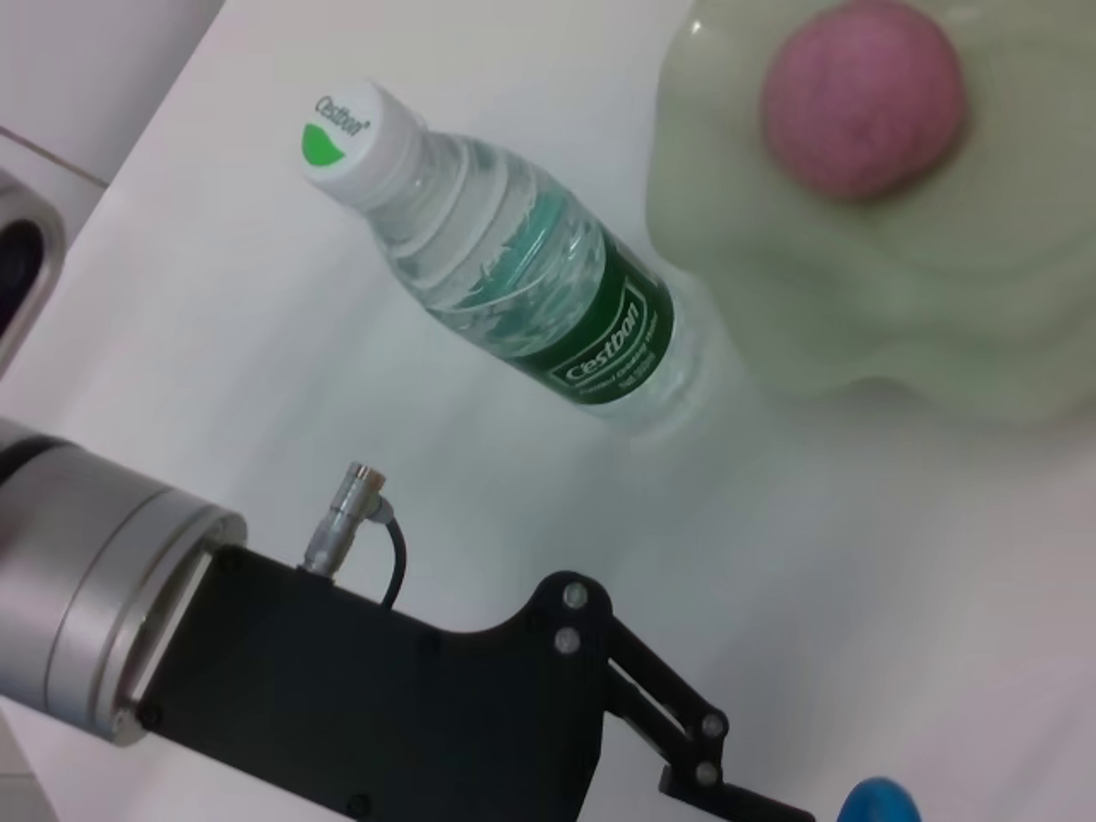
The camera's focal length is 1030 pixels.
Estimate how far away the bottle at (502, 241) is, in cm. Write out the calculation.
Real span ~ 5.8 cm
Edge pixels: (443, 325), (551, 174)
Apparent span = sqrt((551 - 443)**2 + (325 - 174)**2) = 186 px
Depth = focal length * real span / apparent span = 1030 * 5.8 / 186 = 32.1 cm
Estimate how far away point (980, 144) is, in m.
0.366
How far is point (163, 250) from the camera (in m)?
0.616
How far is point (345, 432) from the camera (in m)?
0.493
